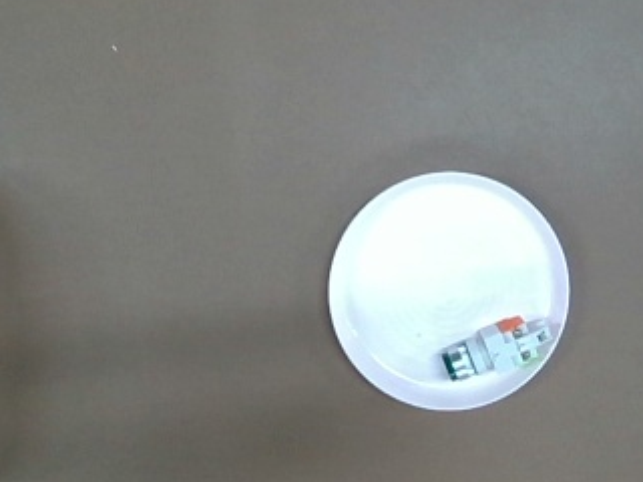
* **width of the white plate:** 0.183 meters
* **the white plate observed depth:** 0.605 meters
